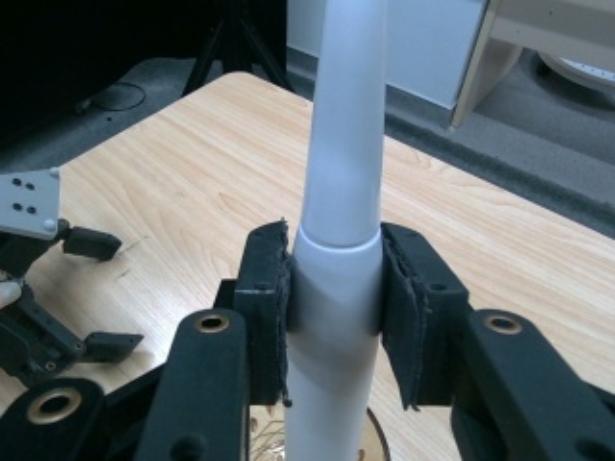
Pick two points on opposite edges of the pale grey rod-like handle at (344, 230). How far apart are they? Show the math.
Real size ≈ 1.7 cm
Endpoints: (298, 228), (379, 232)
Apparent size = sqrt((379 - 298)^2 + (232 - 228)^2) = 81 px
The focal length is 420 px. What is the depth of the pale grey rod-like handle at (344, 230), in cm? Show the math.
Distance = focal length * real size / apparent size = 420 * 1.7 / 81 = 8.8 cm
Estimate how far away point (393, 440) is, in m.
0.262
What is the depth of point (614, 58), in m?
1.037
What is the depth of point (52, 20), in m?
1.264
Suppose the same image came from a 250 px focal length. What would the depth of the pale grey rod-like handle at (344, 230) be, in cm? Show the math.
Distance = focal length * real size / apparent size = 250 * 1.7 / 81 = 5.2 cm
